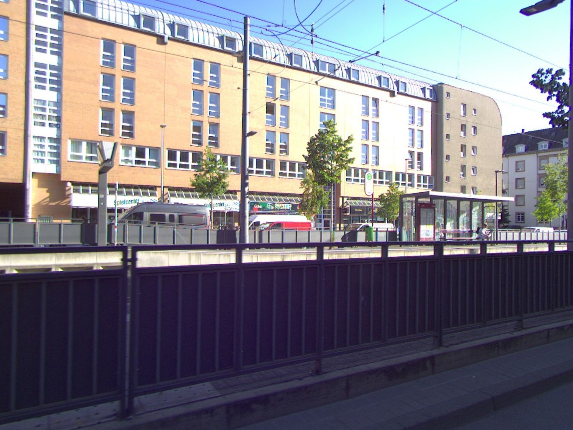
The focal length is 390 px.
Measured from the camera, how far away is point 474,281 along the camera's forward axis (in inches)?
162

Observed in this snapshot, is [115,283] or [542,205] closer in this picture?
[115,283]

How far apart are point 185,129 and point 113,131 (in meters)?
6.24

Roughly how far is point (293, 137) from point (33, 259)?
3338 centimetres

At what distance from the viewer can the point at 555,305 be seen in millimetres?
5058

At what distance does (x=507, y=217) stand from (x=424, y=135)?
38.2 meters

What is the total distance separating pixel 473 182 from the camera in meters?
56.1

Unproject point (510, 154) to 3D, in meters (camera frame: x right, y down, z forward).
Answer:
(43.64, -11.28, 78.59)

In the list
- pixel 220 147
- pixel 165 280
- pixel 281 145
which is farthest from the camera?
pixel 281 145

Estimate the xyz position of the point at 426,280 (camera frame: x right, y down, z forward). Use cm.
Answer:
(130, 59, 370)

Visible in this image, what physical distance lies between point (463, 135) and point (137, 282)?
55372 millimetres

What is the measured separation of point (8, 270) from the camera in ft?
30.5

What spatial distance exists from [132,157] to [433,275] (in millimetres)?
32860

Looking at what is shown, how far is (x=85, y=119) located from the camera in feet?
101

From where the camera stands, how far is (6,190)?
4111cm

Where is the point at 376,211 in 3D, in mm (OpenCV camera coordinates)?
(9031, -388, 39937)

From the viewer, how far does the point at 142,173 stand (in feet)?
108

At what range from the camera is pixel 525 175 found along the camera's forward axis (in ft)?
251

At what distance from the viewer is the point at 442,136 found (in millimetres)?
52559

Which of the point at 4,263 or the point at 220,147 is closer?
the point at 4,263

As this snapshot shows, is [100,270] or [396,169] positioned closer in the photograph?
[100,270]

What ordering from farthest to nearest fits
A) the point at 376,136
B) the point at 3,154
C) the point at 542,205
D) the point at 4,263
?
the point at 542,205, the point at 376,136, the point at 3,154, the point at 4,263

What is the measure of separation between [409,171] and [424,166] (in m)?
2.55
